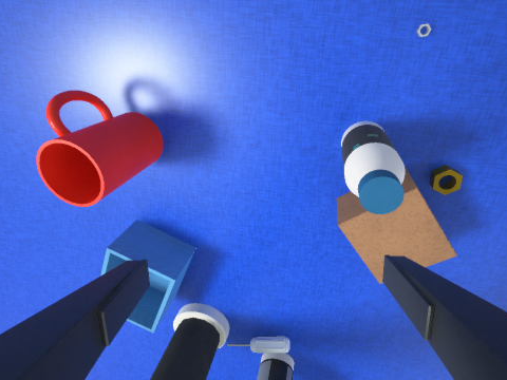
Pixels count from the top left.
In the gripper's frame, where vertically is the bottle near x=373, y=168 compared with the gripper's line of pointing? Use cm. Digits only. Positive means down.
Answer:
-2.3
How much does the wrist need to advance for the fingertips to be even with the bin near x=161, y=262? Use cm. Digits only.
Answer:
24.5
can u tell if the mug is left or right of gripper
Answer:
left
